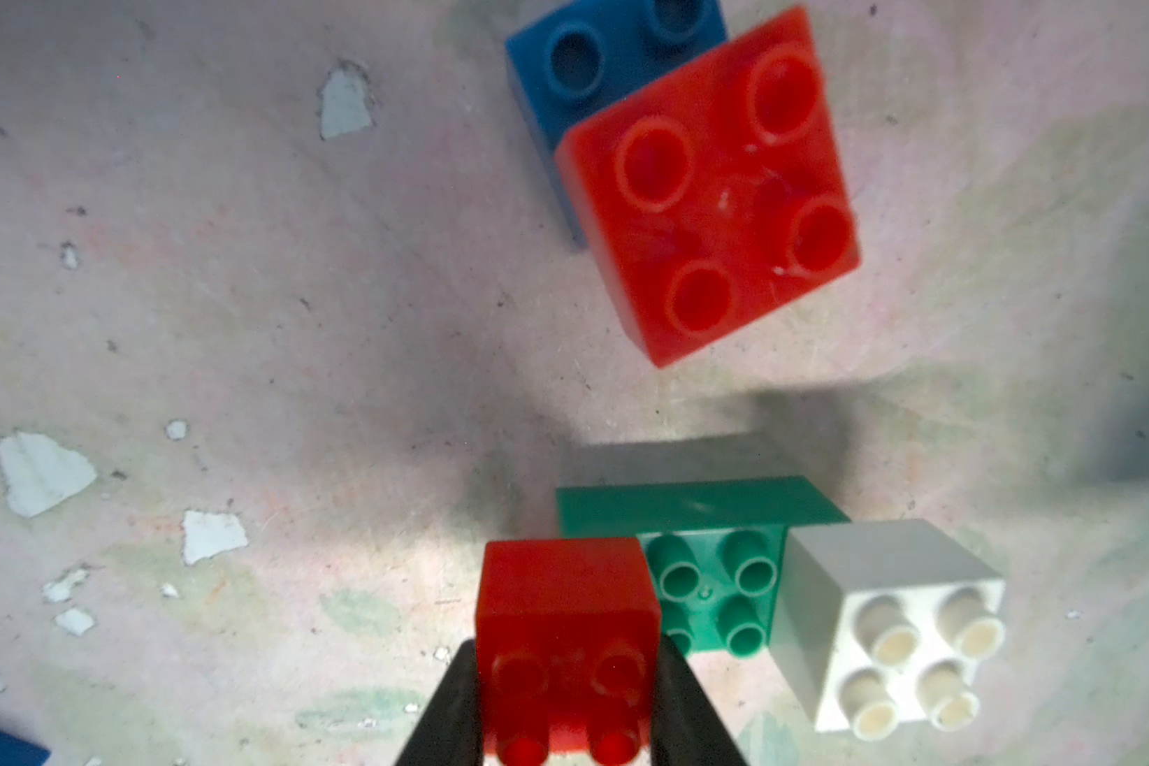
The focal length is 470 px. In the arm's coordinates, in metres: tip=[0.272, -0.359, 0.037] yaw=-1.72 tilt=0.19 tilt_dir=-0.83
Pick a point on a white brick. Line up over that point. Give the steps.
White brick: at (892, 624)
Where the gripper would land: (567, 641)
Error right in the picture ≈ 0.052 m
Error up in the picture ≈ 0.017 m
Picture right, in the arm's axes = (cos(yaw), sin(yaw)) = (cos(-1.72), sin(-1.72)) = (-0.149, -0.989)
Picture up, in the arm's axes = (-sin(yaw), cos(yaw)) = (0.989, -0.149)
Move = error right × picture right + error up × picture up = 0.052 × (-0.149, -0.989) + 0.017 × (0.989, -0.149) = (0.009, -0.054) m
New position = tip + move = (0.272, -0.359) + (0.009, -0.054) = (0.281, -0.413) m
Distance to move = √(0.009² + (-0.054)²) = 0.055 m
Lined up before moving (within 0.02 m)? 0.055 ≥ 0.02, so no
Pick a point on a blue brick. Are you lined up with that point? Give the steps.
Blue brick: at (606, 49)
Where the gripper would land: (567, 641)
Error right in the picture ≈ 0.007 m
Error up in the picture ≈ 0.097 m
Picture right, in the arm's axes = (cos(yaw), sin(yaw)) = (cos(-1.72), sin(-1.72)) = (-0.149, -0.989)
Picture up, in the arm's axes = (-sin(yaw), cos(yaw)) = (0.989, -0.149)
Move = error right × picture right + error up × picture up = 0.007 × (-0.149, -0.989) + 0.097 × (0.989, -0.149) = (0.095, -0.021) m
New position = tip + move = (0.272, -0.359) + (0.095, -0.021) = (0.367, -0.380) m
Distance to move = √(0.095² + (-0.021)²) = 0.097 m
Lined up (within 0.02 m)? 0.097 ≥ 0.02, so no
